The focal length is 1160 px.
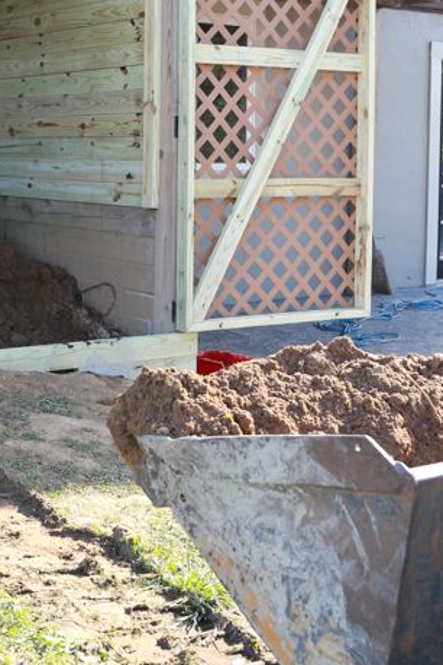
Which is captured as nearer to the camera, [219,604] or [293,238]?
[219,604]

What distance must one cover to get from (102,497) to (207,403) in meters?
2.00

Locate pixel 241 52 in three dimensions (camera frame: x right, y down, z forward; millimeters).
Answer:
(114, -1630, 6715)

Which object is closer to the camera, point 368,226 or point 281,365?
point 281,365

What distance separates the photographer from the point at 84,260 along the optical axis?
745 centimetres

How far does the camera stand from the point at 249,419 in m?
2.50

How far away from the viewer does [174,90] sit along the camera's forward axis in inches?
254

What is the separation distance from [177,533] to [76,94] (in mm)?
3968

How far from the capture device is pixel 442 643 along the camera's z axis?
2091 mm

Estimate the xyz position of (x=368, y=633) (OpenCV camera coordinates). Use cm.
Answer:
(25, 51, 207)

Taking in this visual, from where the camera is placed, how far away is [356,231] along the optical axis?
24.3 ft

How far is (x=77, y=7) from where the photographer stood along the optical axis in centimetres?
720

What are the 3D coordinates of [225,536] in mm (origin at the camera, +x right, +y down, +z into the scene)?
(4, 404, 2357)

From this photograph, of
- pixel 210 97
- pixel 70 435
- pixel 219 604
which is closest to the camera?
pixel 219 604

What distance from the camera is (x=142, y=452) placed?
2585mm

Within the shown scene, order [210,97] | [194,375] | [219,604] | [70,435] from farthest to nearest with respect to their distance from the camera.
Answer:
1. [210,97]
2. [70,435]
3. [219,604]
4. [194,375]

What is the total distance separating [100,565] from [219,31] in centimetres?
408

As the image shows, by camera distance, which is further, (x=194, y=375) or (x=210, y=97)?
(x=210, y=97)

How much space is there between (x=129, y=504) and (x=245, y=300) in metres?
2.87

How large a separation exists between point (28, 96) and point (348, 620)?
628 cm

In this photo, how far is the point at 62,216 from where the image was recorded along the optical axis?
7.66 m

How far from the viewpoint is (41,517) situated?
4.15 metres

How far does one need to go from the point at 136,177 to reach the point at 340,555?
485 centimetres
